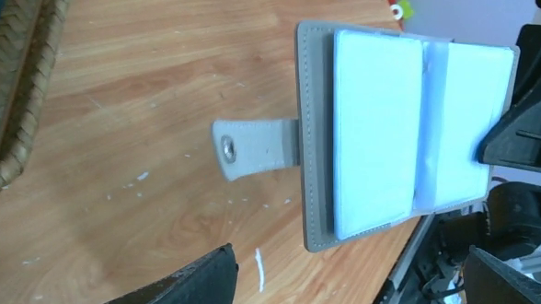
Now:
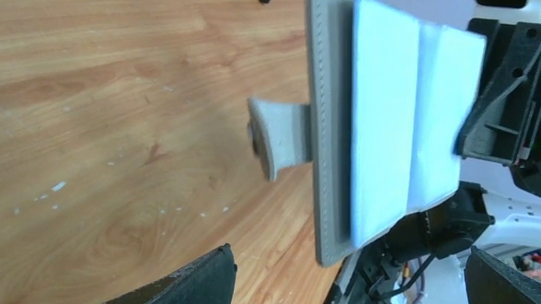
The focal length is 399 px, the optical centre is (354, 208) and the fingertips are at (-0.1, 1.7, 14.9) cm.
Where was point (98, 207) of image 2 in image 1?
[175, 196]
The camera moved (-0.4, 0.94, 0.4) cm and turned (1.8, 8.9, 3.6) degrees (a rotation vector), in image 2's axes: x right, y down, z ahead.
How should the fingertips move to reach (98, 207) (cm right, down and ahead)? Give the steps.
In image 1: (175, 196)
Lens distortion: small
With the camera's turn undone = (175, 196) rotated by (-1.8, -8.9, -3.6) degrees = (94, 222)
Parallax in y = 222 - 207 = 15 px
Pixels from centre = 222 - 208 = 14 px
Depth = (focal length * move down - pixels from centre * move ahead) / parallax = (399 * 0.94 - 14 * 0.4) / 15 = (375.06 - 5.6) / 15 = 369.46 / 15 = 24.6 cm
Right of the camera = (x - centre x) * depth / focal length = (98 - 354) * 24.6 / 399 = -15.8 cm
Down from the camera = (y - centre y) * depth / focal length = (207 - 208) * 24.6 / 399 = -0.1 cm
From the fingertips = (right, down, depth) - fingertips = (-15.8, -0.1, 24.6) - (-0.1, 1.7, 14.9) = (-15.7, -1.8, 9.7) cm
Between the fingers? no
